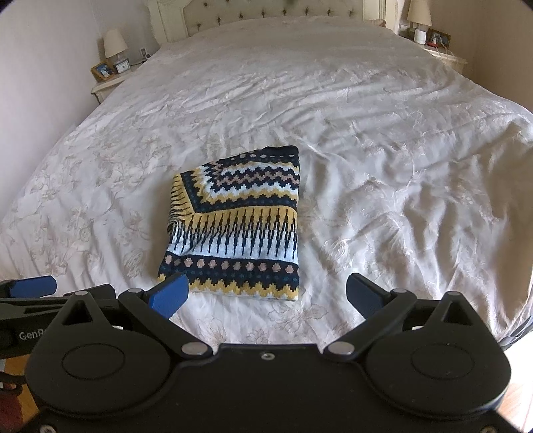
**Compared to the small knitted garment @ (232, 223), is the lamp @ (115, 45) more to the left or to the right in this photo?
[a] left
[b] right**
a

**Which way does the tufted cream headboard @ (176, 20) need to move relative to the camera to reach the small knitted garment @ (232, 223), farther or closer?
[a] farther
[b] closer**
b

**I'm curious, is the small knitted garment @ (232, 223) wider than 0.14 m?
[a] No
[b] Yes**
b

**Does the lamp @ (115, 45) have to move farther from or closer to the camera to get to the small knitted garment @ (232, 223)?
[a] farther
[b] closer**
b

